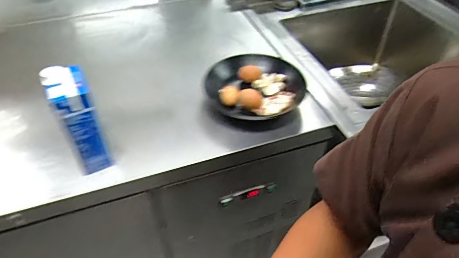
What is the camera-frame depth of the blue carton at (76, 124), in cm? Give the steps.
Opposite edges: (56, 65), (99, 171)
True size across the line of sight ≈ 21.7 cm
Size in the image = sqrt((99 - 56)^2 + (171 - 65)^2) = 114 px
Focal length ≈ 360 px
Distance from the camera = focal length * true size / size in the image = 360 * 21.7 / 114 = 68.5 cm
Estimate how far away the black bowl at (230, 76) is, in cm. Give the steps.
Opposite edges: (203, 87), (306, 87)
True size across the line of sight ≈ 24.7 cm
Size in the image = 306 - 203 = 103 px
Distance from the camera = focal length * true size / size in the image = 360 * 24.7 / 103 = 86.3 cm
